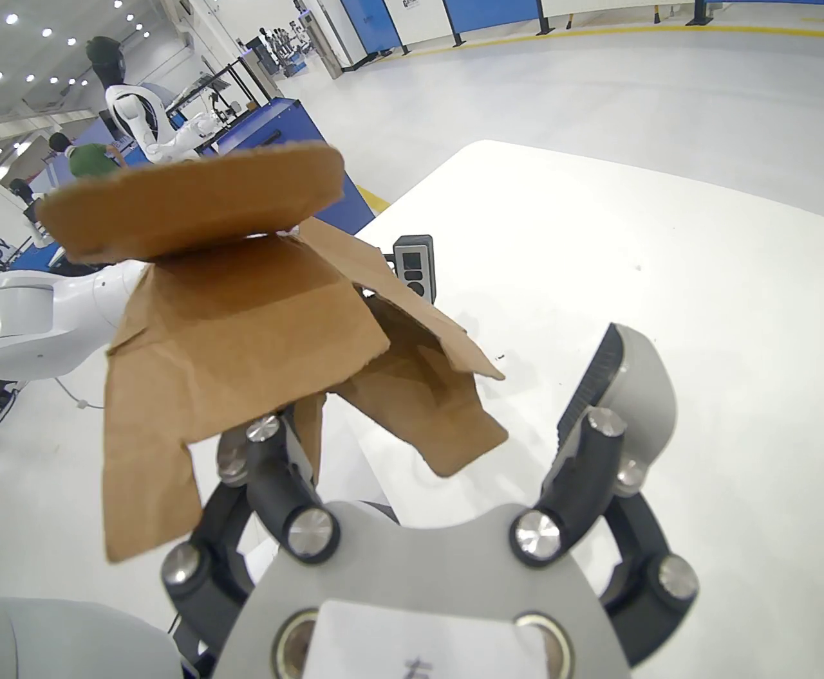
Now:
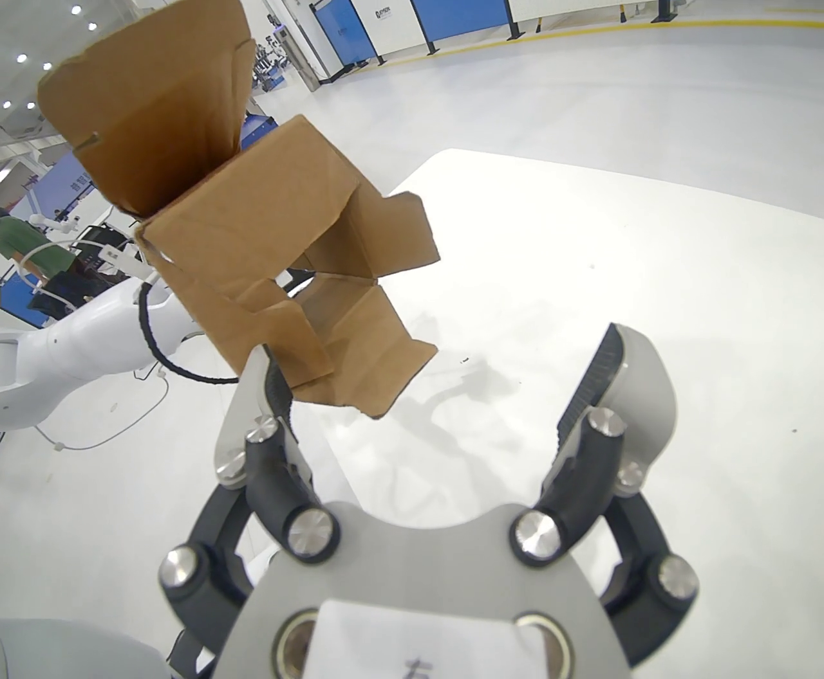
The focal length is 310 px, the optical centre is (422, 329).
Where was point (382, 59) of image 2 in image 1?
[407, 49]
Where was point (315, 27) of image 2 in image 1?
[341, 13]
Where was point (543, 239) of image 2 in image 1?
[585, 237]
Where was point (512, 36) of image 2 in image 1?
[542, 31]
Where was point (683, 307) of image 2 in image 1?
[736, 315]
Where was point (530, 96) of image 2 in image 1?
[558, 93]
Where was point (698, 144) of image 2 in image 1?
[730, 151]
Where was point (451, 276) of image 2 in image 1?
[486, 270]
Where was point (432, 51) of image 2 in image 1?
[459, 43]
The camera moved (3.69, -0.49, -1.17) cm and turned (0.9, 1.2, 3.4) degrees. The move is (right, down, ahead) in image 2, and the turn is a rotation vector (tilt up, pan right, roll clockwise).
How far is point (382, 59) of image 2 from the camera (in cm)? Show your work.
In image 1: (407, 49)
Lens distortion: too large to triangulate
Estimated depth ≈ 461.6 cm
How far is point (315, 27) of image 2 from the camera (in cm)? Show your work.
In image 1: (341, 13)
Lens distortion: too large to triangulate
Estimated depth ≈ 463.7 cm
